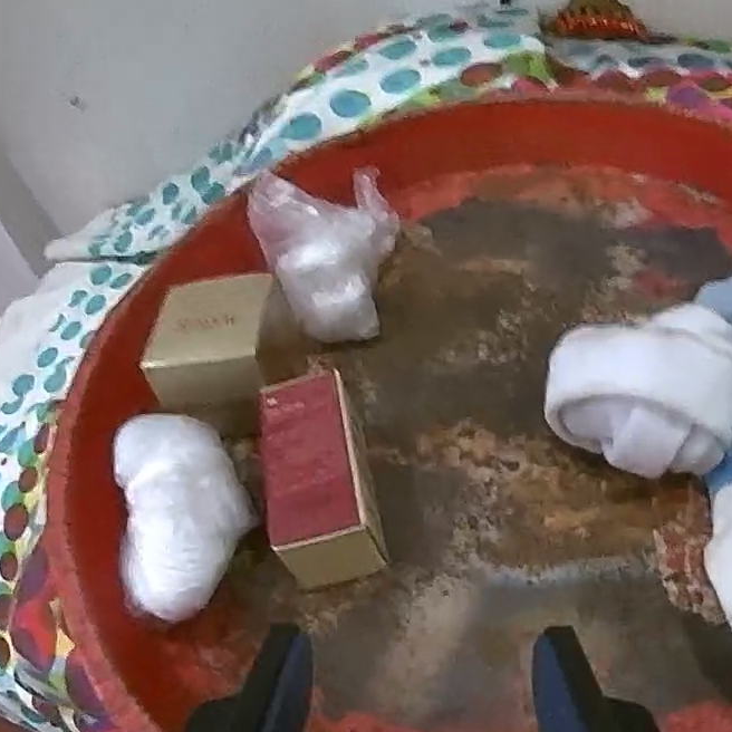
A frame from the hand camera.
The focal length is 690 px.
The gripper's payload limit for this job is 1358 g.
Q: What's the minimum gripper opening that fits around the maroon box at pixel (316, 469) in centimetres?
A: 3.3 centimetres.
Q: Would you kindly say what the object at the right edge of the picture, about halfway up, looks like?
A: It looks like a rolled-up bundle of white fabric.
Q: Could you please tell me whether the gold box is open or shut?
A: The gold box is shut.
Q: longest dimension the maroon box at pixel (316, 469)
Measure in centimetres.
A: 6.9 centimetres.
Q: Estimate how far from the lens the maroon box at pixel (316, 469) is. Measure in centimetres.
A: 20.4 centimetres.
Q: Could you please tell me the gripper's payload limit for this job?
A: The gripper's payload limit is 1358 g.
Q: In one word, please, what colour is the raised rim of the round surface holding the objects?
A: Red
